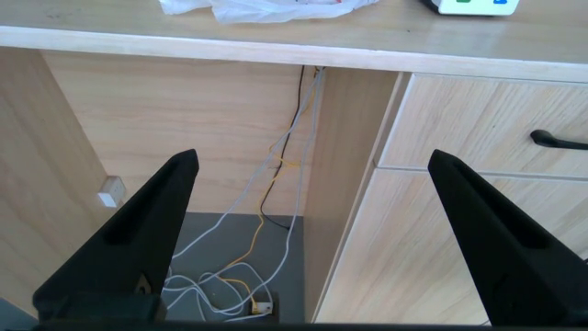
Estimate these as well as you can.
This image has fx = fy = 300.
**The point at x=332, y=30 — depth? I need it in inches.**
Estimated at 11.3 inches.

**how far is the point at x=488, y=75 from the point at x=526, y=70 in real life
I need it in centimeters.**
I get 3.4 centimeters.

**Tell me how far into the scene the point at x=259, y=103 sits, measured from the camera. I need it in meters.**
It's 0.893 meters away.

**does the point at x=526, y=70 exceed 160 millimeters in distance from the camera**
yes

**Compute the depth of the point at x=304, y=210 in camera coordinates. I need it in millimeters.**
1228 millimeters, roughly.

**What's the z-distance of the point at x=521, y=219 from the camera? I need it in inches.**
The depth is 3.5 inches.

